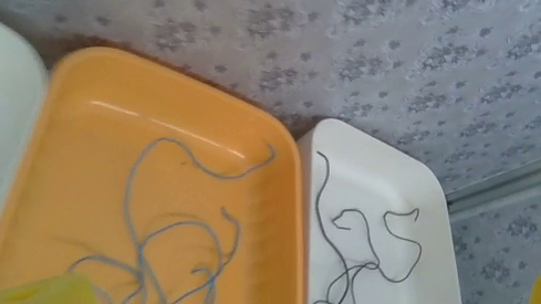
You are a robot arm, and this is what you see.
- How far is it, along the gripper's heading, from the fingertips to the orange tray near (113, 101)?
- ~31.4 centimetres
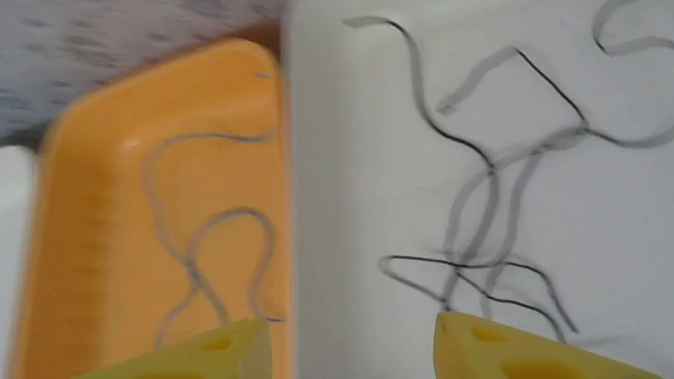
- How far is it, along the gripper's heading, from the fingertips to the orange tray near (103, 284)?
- ~26.7 centimetres
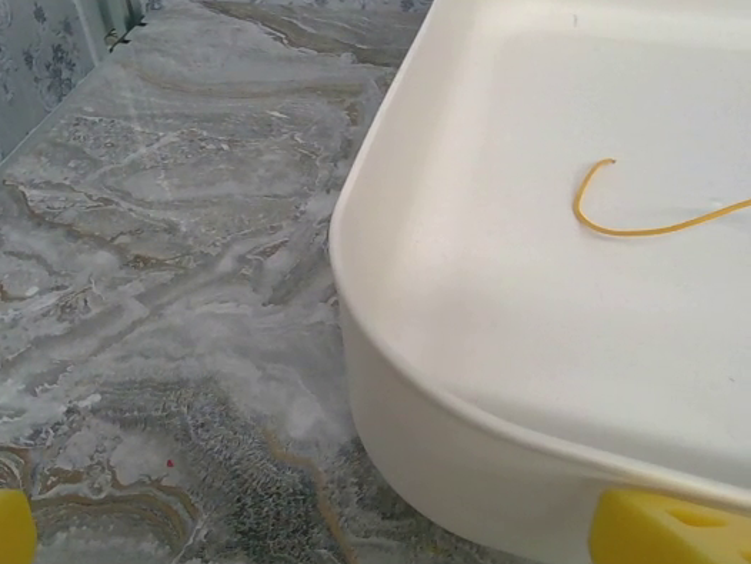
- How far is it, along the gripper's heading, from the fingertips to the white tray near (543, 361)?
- ~9.5 centimetres
